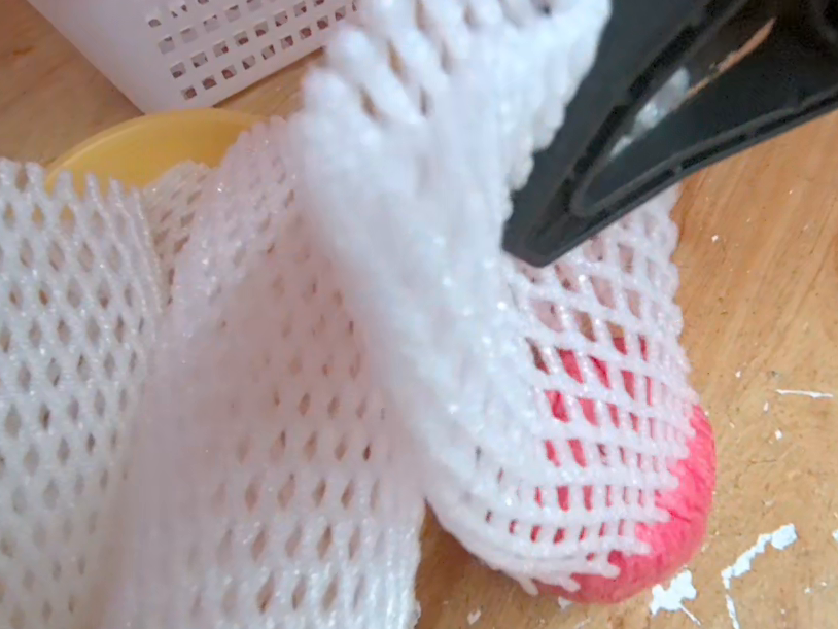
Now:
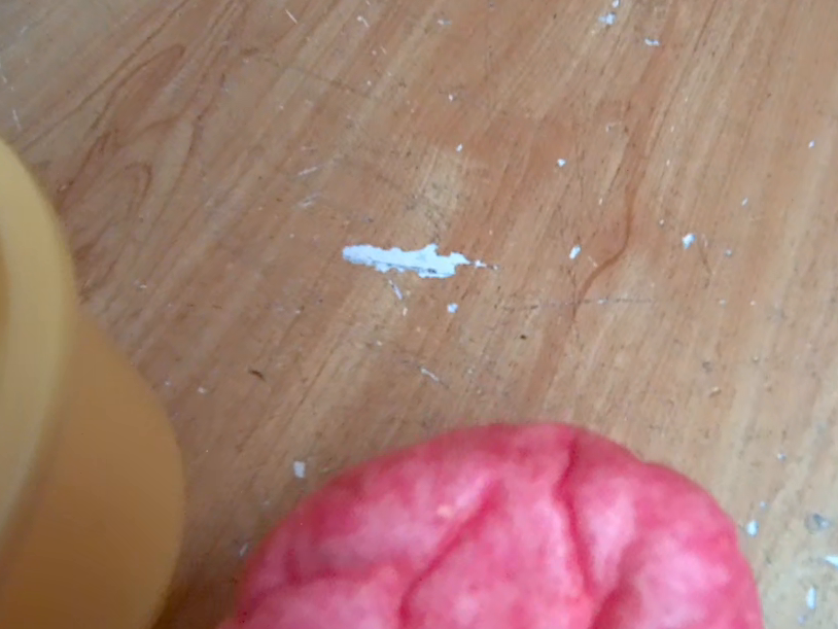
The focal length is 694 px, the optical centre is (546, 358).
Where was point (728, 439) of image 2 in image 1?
[729, 333]
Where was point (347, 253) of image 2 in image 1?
hidden
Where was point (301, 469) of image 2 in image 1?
hidden
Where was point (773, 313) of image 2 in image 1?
[760, 276]
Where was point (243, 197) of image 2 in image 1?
hidden
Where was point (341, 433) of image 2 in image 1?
hidden
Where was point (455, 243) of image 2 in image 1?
hidden
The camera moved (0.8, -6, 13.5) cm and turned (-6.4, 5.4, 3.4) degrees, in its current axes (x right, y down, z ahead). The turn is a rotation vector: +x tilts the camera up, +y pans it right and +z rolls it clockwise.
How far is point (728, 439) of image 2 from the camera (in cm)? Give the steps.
In image 1: (729, 333)
Lens distortion: small
With the camera's turn undone = (729, 333) rotated by (6.4, -5.4, -3.4) degrees = (658, 247)
Shift in y = 247 − 439 = -192 px
Pixels from centre = 247 − 358 = -111 px
Depth = (focal length × move down − pixels from centre × move ahead) / shift = (694 × (-6) − (-111) × 13.5) / (-192) = (-4164 − (-1498.5)) / (-192) = -2665.5 / (-192) = 13.9 cm
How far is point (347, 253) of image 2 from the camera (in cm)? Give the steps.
In image 1: hidden, so can't triangulate
Depth ≈ 16.0 cm
